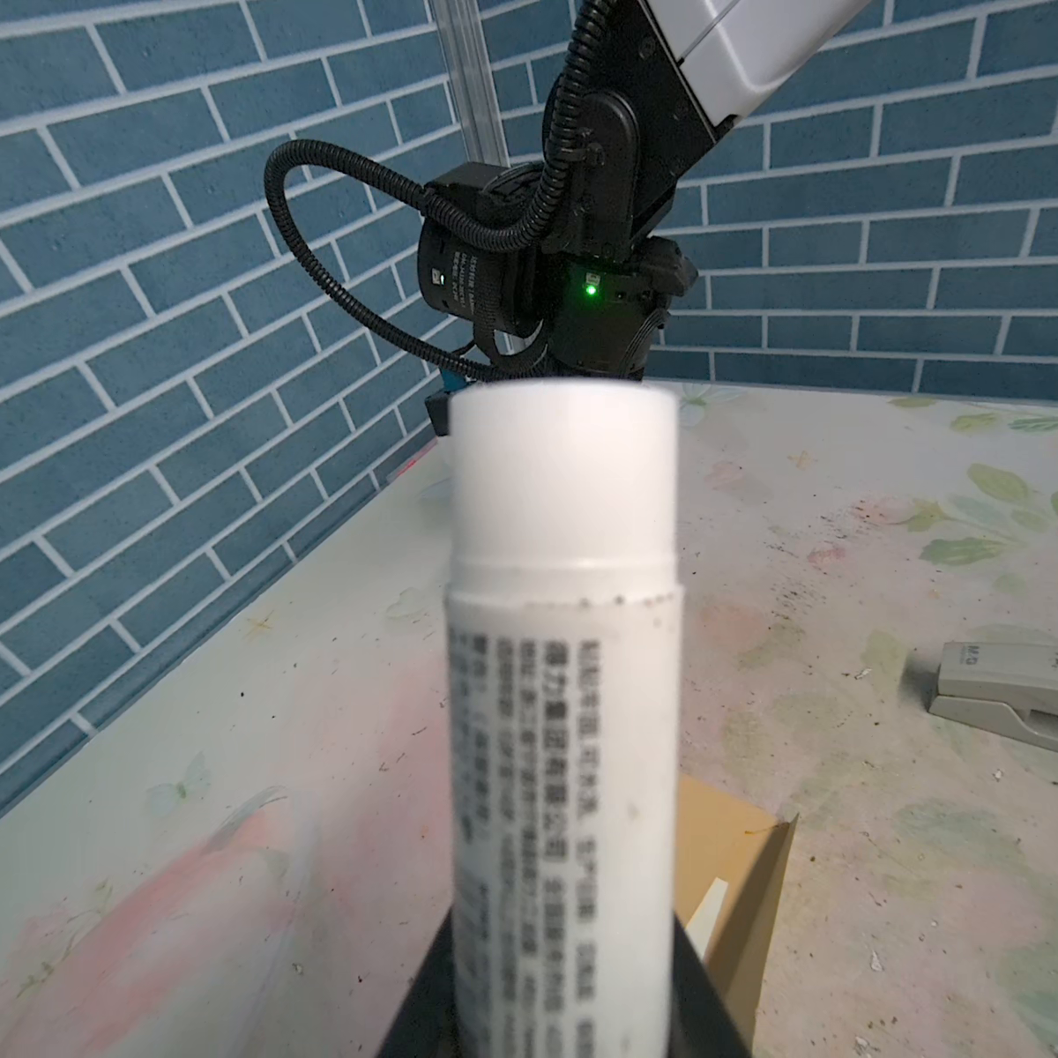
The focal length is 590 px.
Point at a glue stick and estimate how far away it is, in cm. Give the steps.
Location: (564, 686)
Edges: (448, 718), (679, 718)
Span in pixels = 679 - 448 = 231 px
Physical span ≈ 2.2 cm
Depth = focal length · physical span / span in pixels = 590 · 2.2 / 231 = 5.6 cm
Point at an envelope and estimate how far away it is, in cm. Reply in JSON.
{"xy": [747, 880], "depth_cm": 28.9}
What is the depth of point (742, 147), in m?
0.56
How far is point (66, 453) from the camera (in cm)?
44.0
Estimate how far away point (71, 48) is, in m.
0.40
